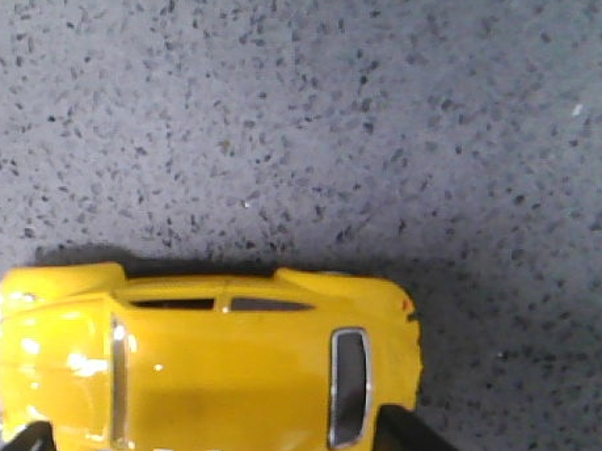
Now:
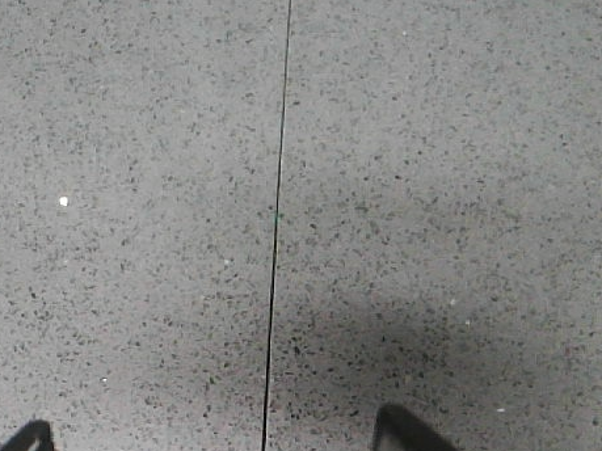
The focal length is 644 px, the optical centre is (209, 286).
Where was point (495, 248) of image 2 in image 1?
out of view
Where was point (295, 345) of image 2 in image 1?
out of view
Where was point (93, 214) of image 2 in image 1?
[284, 176]
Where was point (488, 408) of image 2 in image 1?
out of view
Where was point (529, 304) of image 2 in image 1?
out of view
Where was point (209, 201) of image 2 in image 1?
[525, 157]
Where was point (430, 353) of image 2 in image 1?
out of view
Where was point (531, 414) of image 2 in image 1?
out of view
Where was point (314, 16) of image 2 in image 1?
out of view
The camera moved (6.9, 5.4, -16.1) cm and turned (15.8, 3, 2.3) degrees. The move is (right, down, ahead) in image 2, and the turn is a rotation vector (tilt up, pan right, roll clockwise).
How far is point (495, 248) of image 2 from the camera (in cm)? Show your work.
In image 1: out of view, so can't triangulate
Estimated depth ≈ 32.1 cm
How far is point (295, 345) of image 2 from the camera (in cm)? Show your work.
In image 1: out of view, so can't triangulate
Estimated depth ≈ 31.5 cm
